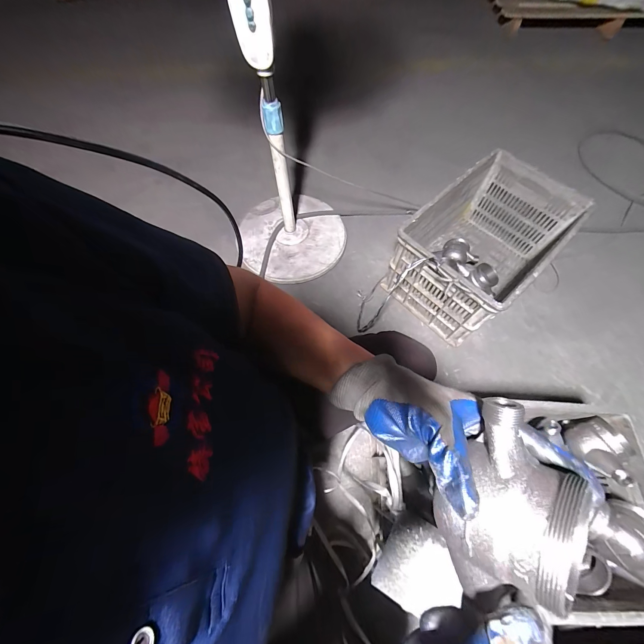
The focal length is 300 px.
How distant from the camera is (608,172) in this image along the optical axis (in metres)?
1.132

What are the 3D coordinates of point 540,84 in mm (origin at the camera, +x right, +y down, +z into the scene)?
(946, -1027, 1290)

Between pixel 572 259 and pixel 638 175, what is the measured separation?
21.16 inches

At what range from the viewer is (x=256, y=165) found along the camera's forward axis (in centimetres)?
117.2

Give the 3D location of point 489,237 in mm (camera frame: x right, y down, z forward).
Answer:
(580, -293, 1031)

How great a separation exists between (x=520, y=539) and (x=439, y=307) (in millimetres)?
706

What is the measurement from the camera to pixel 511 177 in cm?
87.5

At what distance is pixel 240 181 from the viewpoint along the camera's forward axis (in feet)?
3.948

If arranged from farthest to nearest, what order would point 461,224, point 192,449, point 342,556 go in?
point 461,224
point 342,556
point 192,449

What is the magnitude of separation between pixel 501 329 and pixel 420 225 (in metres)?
0.414

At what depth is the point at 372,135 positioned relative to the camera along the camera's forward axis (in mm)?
1243

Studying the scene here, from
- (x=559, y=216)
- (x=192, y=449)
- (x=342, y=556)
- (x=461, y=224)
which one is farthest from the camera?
(x=461, y=224)

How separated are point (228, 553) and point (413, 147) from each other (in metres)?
1.436

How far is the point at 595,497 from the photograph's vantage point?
7.99 inches

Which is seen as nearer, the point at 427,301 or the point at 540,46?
the point at 427,301

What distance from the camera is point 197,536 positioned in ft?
0.500

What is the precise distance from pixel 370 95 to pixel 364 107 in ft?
0.136

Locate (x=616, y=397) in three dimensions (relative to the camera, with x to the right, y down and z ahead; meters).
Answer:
(0.821, 0.210, 0.830)

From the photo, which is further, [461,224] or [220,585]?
[461,224]

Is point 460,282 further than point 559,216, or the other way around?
point 559,216

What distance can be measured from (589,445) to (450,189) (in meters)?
0.650

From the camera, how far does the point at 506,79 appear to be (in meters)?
1.242

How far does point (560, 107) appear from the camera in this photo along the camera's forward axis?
1.264m
